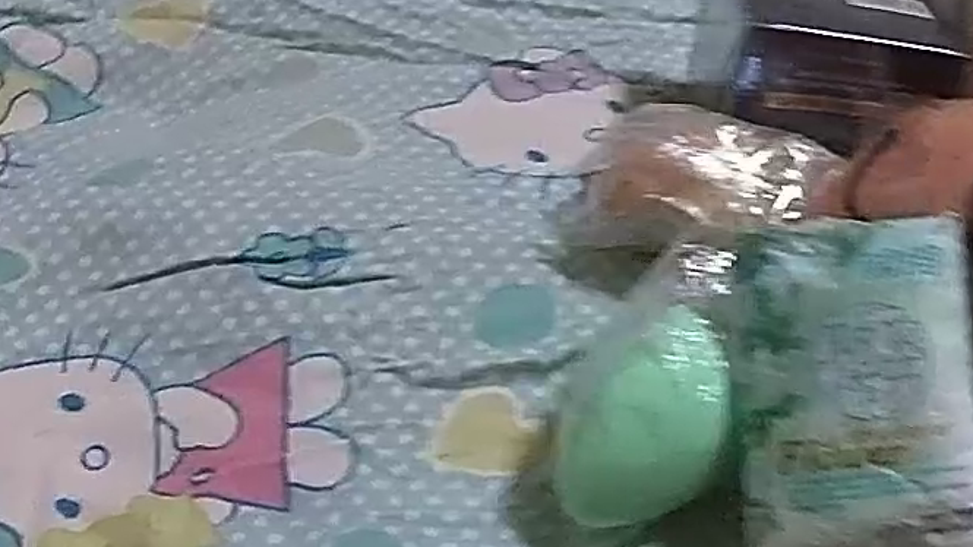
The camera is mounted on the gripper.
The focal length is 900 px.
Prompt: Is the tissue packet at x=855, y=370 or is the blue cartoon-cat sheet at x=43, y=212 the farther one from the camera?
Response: The blue cartoon-cat sheet.

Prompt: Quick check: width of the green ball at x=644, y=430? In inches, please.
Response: ~1.8 inches.

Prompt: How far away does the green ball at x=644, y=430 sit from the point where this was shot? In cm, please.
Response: ~19.9 centimetres.

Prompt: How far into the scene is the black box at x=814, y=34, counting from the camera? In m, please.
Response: ~0.249 metres.

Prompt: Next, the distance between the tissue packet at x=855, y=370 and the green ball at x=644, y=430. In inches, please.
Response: ~1.9 inches.

